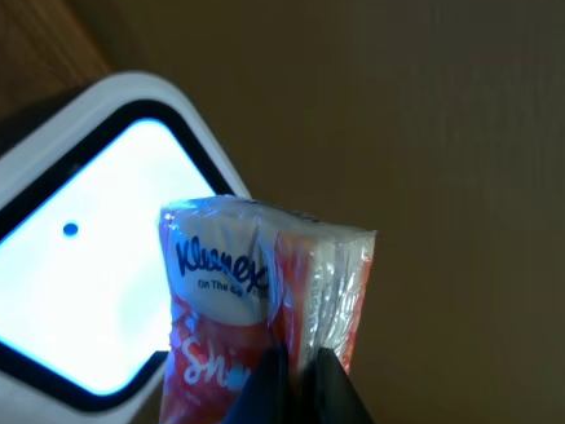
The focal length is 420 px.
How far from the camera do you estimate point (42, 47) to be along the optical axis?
0.194m

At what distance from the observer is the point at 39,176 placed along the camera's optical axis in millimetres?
110

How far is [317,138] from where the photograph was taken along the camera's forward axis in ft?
0.726

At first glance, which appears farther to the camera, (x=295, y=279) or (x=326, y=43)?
(x=326, y=43)

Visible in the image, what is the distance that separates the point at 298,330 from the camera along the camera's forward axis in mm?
86

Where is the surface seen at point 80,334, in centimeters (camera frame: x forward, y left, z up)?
(12.6, 6.0, -3.6)

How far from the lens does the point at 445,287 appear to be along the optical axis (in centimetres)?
27.0

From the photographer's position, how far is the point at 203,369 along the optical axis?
4.13 inches

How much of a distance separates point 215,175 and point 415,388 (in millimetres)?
332

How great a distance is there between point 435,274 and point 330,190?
90 millimetres

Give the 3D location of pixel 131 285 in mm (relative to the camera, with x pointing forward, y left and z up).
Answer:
(135, 48, -23)

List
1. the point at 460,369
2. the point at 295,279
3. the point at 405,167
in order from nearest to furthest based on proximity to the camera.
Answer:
the point at 295,279, the point at 405,167, the point at 460,369

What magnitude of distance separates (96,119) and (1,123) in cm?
9.0

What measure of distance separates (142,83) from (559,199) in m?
0.190

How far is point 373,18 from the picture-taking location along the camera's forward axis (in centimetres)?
16.8

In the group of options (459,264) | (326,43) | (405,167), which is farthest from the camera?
(459,264)

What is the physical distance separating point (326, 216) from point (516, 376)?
209 mm

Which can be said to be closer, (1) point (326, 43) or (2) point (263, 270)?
(2) point (263, 270)

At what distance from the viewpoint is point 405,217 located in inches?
9.41

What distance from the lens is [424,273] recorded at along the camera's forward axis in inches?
10.55

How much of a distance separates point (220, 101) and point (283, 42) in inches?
2.10

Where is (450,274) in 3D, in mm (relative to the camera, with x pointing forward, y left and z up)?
(260, -107, -40)

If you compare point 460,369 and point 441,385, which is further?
point 441,385
